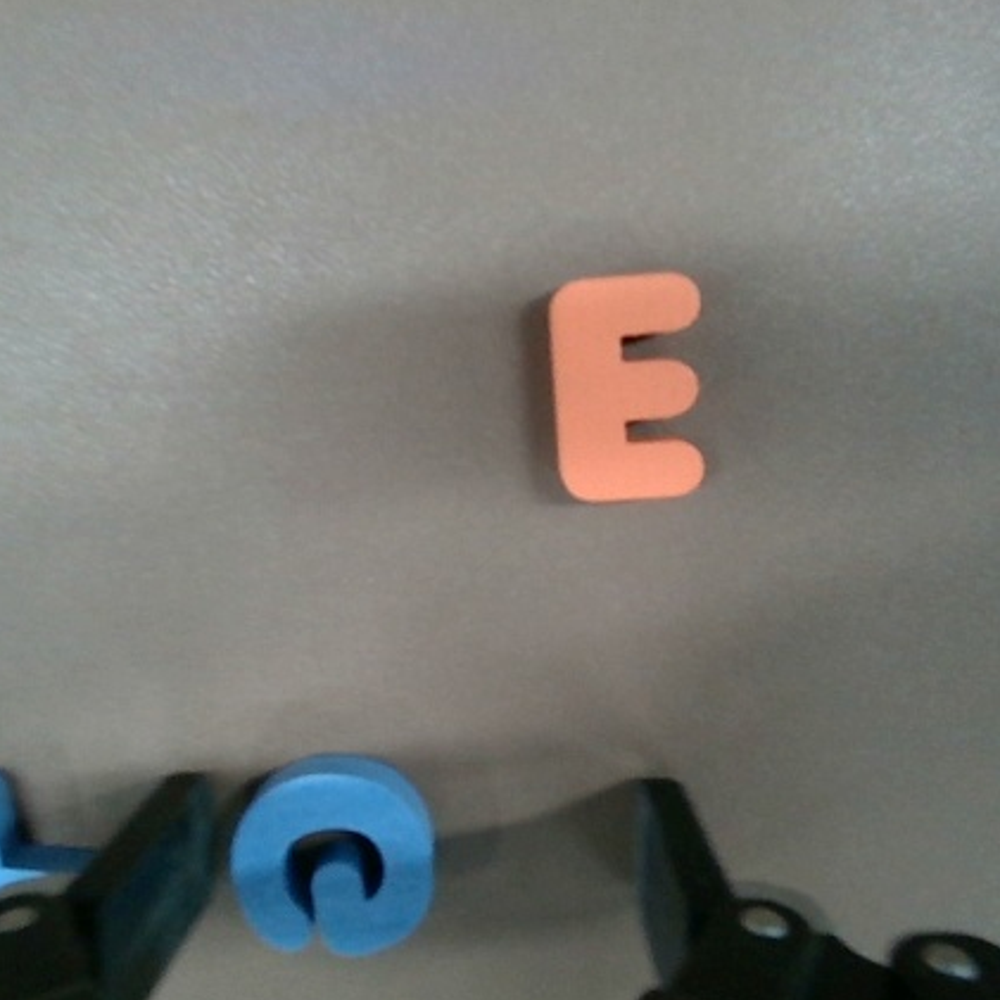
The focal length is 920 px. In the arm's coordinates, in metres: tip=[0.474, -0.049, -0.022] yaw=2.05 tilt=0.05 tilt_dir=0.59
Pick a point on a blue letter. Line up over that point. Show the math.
Blue letter: pixel (331, 856)
Going straight down, the gripper lands at: (422, 838)
Offset right in the picture ≈ -0.013 m
Offset up in the picture ≈ 0.007 m
Picture right, in the arm's axes = (cos(yaw), sin(yaw)) = (cos(2.05), sin(2.05)) = (-0.461, 0.887)
Picture up, in the arm's axes = (-sin(yaw), cos(yaw)) = (-0.887, -0.461)
Move = offset right × picture right + offset up × picture up = -0.013 × (-0.461, 0.887) + 0.007 × (-0.887, -0.461) = (0.000, -0.015) m
Target = tip + move = (0.474, -0.049) + (0.000, -0.015) = (0.474, -0.064) m
Distance to move = √(0.000² + (-0.015)²) = 0.015 m
Lined up already (within 0.02 m)? 0.015 < 0.02, so yes
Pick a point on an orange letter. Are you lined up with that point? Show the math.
Orange letter: pixel (625, 385)
Going straight down, the gripper lands at: (422, 838)
Offset right in the picture ≈ 0.032 m
Offset up in the picture ≈ 0.080 m
Picture right, in the arm's axes = (cos(yaw), sin(yaw)) = (cos(2.05), sin(2.05)) = (-0.461, 0.887)
Picture up, in the arm's axes = (-sin(yaw), cos(yaw)) = (-0.887, -0.461)
Move = offset right × picture right + offset up × picture up = 0.032 × (-0.461, 0.887) + 0.080 × (-0.887, -0.461) = (-0.086, -0.008) m
Target = tip + move = (0.474, -0.049) + (-0.086, -0.008) = (0.388, -0.057) m
Distance to move = √((-0.086)² + (-0.008)²) = 0.086 m
Lined up (within 0.02 m)? 0.086 ≥ 0.02, so no
